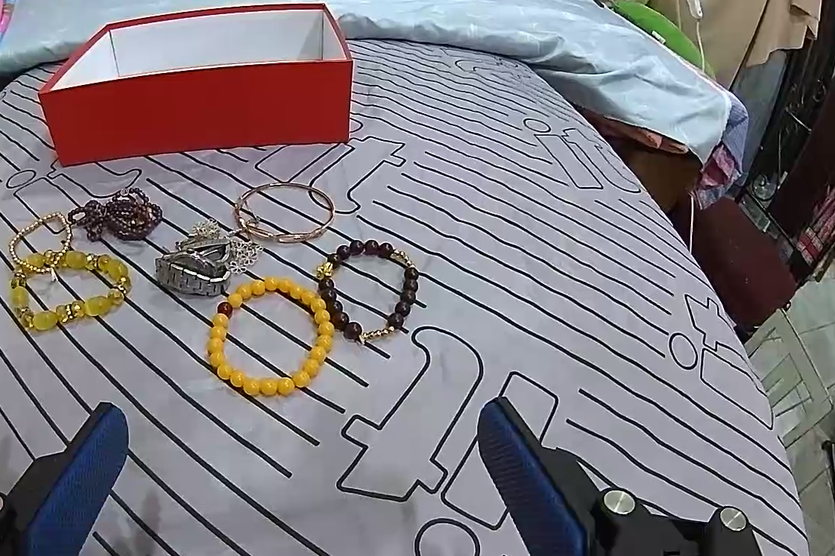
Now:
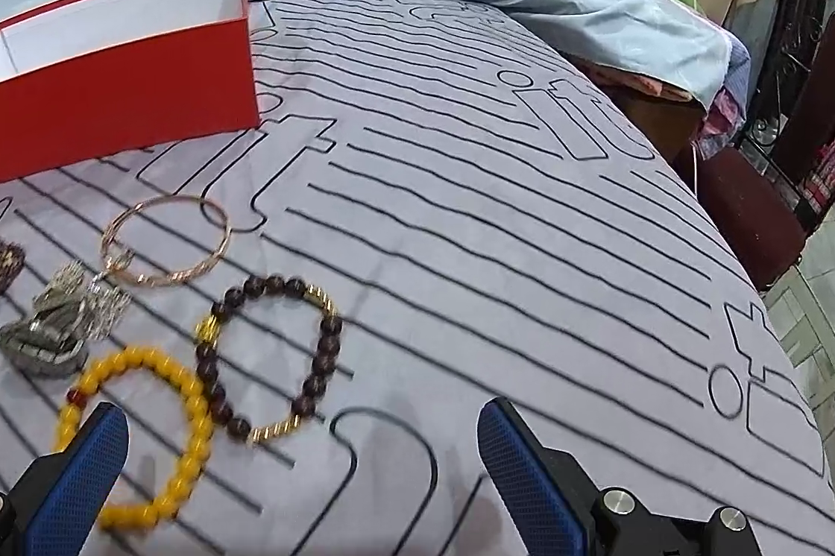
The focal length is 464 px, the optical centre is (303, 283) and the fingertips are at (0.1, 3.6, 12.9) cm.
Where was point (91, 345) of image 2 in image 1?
[232, 277]
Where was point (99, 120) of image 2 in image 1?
[215, 121]
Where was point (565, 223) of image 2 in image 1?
[568, 230]
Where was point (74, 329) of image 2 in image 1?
[223, 263]
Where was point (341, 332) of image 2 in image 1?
[418, 279]
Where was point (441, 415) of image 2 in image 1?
[484, 336]
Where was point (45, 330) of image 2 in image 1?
[202, 259]
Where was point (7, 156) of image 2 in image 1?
[131, 137]
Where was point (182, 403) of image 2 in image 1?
[310, 315]
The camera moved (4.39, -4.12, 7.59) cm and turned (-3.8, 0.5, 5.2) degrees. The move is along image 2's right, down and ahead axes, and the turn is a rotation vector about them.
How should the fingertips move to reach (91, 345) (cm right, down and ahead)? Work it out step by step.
In image 1: (232, 277)
Lens distortion: too large to triangulate
Depth ≈ 17.2 cm
Right of the camera ≈ -8.6 cm
Down from the camera ≈ 2.5 cm
Offset = (right, down, depth) - fingertips = (-8.6, 2.5, 17.2) - (0.1, 3.6, 12.9) = (-8.7, -1.1, 4.3) cm
Is that point where the fingertips would close? no
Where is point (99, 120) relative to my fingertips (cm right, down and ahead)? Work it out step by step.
In image 1: (215, 121)
Lens distortion: too large to triangulate
Depth ≈ 22.5 cm
Right of the camera ≈ -11.2 cm
Down from the camera ≈ -8.9 cm
Offset = (right, down, depth) - fingertips = (-11.2, -8.9, 22.5) - (0.1, 3.6, 12.9) = (-11.3, -12.5, 9.6) cm
Is that point where the fingertips would close? no
